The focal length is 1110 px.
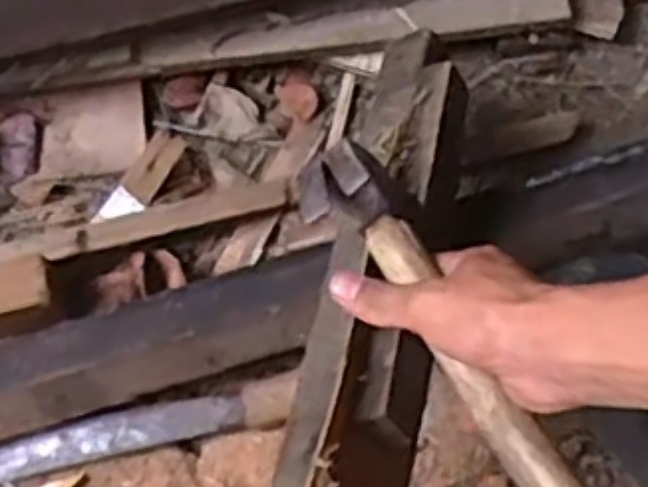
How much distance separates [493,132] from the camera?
0.862 metres

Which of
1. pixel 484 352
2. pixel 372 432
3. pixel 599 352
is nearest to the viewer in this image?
pixel 599 352

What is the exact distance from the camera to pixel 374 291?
560 mm

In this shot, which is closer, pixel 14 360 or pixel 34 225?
pixel 14 360

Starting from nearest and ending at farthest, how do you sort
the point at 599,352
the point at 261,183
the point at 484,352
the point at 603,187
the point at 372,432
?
the point at 599,352 → the point at 484,352 → the point at 372,432 → the point at 603,187 → the point at 261,183

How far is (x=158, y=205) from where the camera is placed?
873mm

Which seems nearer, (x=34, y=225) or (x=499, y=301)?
(x=499, y=301)

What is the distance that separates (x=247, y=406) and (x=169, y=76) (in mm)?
284

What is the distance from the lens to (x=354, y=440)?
0.580 metres

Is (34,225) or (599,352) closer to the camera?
(599,352)

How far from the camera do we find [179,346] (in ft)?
2.529

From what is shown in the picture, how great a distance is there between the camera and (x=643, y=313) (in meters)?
0.444

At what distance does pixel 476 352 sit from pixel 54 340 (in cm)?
37.8

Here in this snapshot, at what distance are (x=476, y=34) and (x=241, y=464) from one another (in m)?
0.380

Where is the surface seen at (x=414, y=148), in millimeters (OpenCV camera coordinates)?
(58, -62, 716)

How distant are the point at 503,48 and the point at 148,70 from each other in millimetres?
288

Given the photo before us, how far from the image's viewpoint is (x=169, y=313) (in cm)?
78.8

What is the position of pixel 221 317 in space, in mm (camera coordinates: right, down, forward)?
(-70, 50, 768)

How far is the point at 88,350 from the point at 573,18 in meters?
0.462

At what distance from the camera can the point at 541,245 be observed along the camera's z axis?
76.2cm

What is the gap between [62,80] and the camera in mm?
892

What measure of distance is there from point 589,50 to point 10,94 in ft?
1.548

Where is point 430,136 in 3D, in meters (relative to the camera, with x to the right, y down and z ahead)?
(0.069, -0.070, 0.719)
